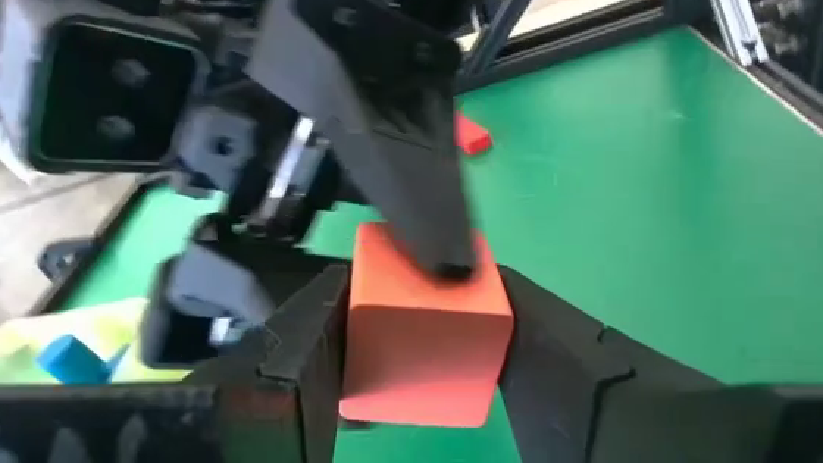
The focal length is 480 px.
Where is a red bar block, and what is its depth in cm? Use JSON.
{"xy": [431, 328], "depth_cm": 8.6}
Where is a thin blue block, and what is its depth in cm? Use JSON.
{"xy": [68, 359], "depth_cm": 36.0}
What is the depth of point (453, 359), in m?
0.089
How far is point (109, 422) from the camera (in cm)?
3.5
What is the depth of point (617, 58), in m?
0.493
